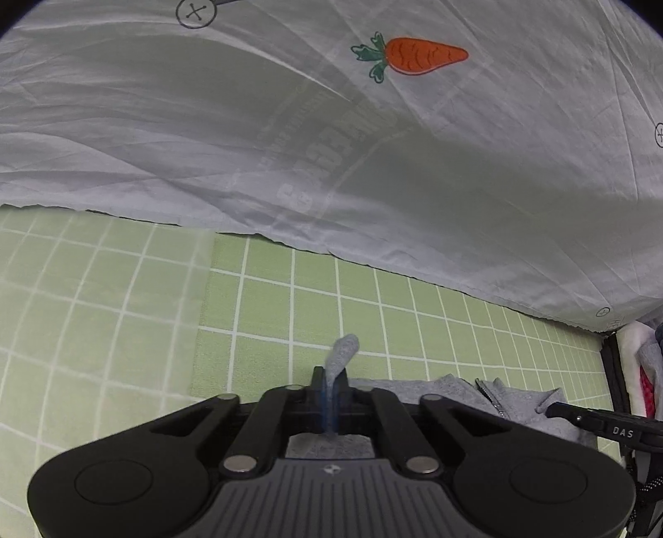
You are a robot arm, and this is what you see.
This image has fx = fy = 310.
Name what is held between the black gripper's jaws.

a piece of grey fabric

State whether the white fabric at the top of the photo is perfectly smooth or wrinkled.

wrinkled

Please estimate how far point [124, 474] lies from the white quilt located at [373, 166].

9.5 inches

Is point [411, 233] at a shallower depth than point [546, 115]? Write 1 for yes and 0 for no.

0

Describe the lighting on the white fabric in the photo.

dim and uneven, with soft shadows

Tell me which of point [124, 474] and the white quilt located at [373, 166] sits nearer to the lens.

point [124, 474]

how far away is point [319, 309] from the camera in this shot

9.1 inches

